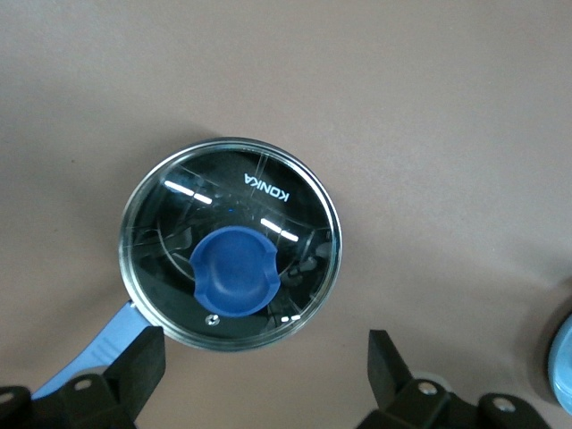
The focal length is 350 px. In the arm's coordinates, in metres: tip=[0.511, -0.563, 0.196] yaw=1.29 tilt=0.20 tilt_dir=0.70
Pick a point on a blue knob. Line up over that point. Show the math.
Blue knob: pixel (233, 261)
Going straight down, the gripper lands at: (256, 292)
Offset right in the picture ≈ -0.014 m
Offset up in the picture ≈ 0.021 m
Picture right, in the arm's axes = (cos(yaw), sin(yaw)) = (cos(1.29), sin(1.29)) = (0.277, 0.961)
Picture up, in the arm's axes = (-sin(yaw), cos(yaw)) = (-0.961, 0.277)
Move = offset right × picture right + offset up × picture up = -0.014 × (0.277, 0.961) + 0.021 × (-0.961, 0.277) = (-0.024, -0.008) m
Target = tip + move = (0.511, -0.563) + (-0.024, -0.008) = (0.487, -0.571) m
Length of the move = √((-0.024)² + (-0.008)²) = 0.025 m
Lined up already (within 0.02 m)? 0.025 ≥ 0.02, so no
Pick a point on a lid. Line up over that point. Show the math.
Lid: pixel (231, 239)
Going straight down, the gripper lands at: (256, 292)
Offset right in the picture ≈ -0.015 m
Offset up in the picture ≈ 0.037 m
Picture right, in the arm's axes = (cos(yaw), sin(yaw)) = (cos(1.29), sin(1.29)) = (0.277, 0.961)
Picture up, in the arm's axes = (-sin(yaw), cos(yaw)) = (-0.961, 0.277)
Move = offset right × picture right + offset up × picture up = -0.015 × (0.277, 0.961) + 0.037 × (-0.961, 0.277) = (-0.040, -0.004) m
Target = tip + move = (0.511, -0.563) + (-0.040, -0.004) = (0.471, -0.567) m
Length of the move = √((-0.040)² + (-0.004)²) = 0.040 m
Lined up already (within 0.02 m)? 0.040 ≥ 0.02, so no
